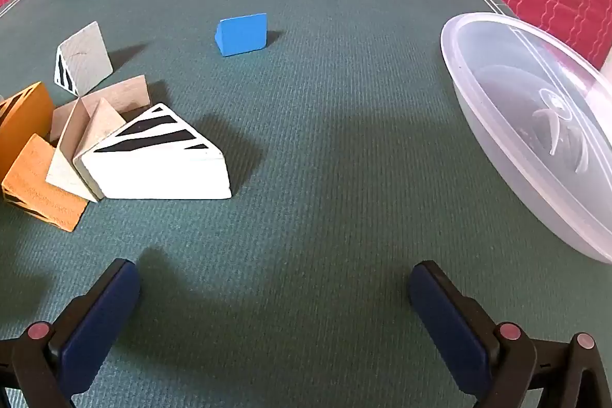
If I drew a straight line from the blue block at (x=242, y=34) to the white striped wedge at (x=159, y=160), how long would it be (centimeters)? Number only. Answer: 11.2
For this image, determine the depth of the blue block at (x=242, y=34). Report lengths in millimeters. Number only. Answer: 187
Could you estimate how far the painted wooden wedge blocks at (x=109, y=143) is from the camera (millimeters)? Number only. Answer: 112
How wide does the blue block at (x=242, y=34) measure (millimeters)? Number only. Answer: 34
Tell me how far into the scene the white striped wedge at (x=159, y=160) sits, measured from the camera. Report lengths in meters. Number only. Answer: 0.111
